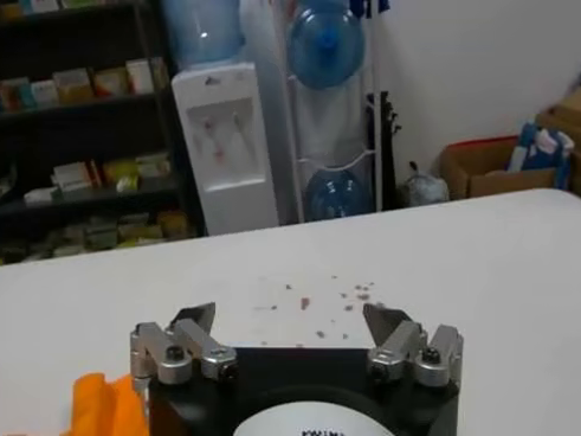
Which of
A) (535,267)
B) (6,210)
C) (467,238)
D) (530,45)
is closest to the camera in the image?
(535,267)

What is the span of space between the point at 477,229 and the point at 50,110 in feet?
5.221

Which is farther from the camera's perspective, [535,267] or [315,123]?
[315,123]

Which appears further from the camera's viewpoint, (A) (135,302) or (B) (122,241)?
(B) (122,241)

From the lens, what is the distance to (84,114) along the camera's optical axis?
1.698 metres

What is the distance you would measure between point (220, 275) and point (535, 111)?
1989 millimetres

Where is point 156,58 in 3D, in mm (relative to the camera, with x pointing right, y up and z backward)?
(-531, 630, -1517)

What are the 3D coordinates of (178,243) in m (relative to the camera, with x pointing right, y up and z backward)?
(-0.146, -0.033, -0.496)

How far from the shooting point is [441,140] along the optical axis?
75.33 inches

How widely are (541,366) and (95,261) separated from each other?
47.6cm

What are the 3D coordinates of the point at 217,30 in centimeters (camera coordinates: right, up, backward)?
(-26.0, 66.0, -136.2)

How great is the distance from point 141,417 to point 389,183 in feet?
5.475

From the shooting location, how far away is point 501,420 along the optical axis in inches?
10.01

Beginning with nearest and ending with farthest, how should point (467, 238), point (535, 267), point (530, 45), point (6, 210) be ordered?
point (535, 267), point (467, 238), point (6, 210), point (530, 45)

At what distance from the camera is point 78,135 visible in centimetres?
174.2

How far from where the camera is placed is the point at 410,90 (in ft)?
5.905

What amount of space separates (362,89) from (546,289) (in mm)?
1526

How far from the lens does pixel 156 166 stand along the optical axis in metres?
1.719

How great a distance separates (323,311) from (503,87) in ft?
6.121

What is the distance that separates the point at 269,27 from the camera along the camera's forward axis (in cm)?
160.6

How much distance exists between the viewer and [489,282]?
0.366m

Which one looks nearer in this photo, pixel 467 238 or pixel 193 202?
pixel 467 238

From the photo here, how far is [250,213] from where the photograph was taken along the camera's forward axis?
1587 mm
